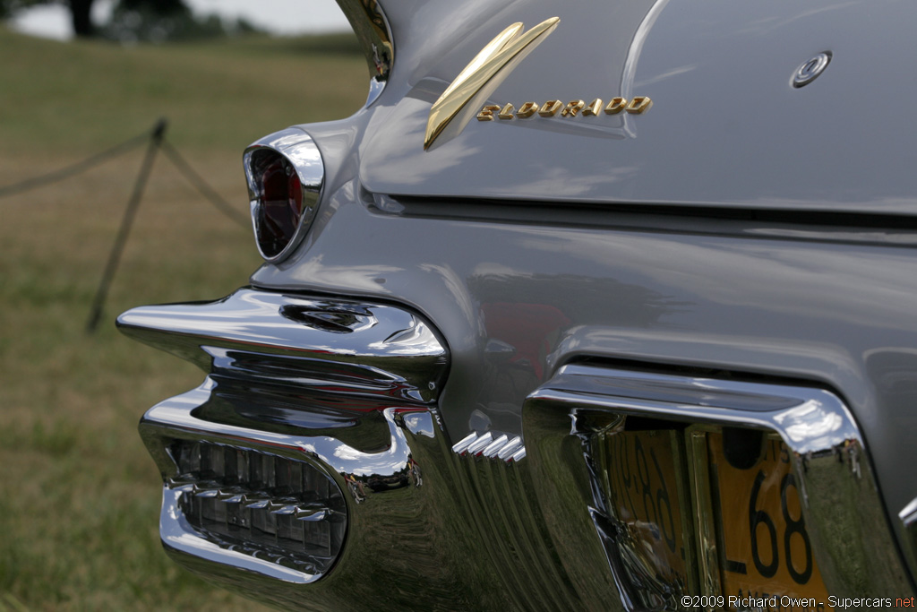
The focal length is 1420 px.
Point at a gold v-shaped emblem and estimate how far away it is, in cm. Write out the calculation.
Pixel: (485, 73)
Endpoints: (424, 139), (559, 17)
Span in the image = √((559 − 424)² + (139 − 17)²) = 182 px
Actual span ≈ 15.5 cm
Depth = focal length × actual span / span in the image = 1420 × 15.5 / 182 = 120.9 cm
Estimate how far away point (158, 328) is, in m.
1.32
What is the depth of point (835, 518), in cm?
96.9
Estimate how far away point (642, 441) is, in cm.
108.7
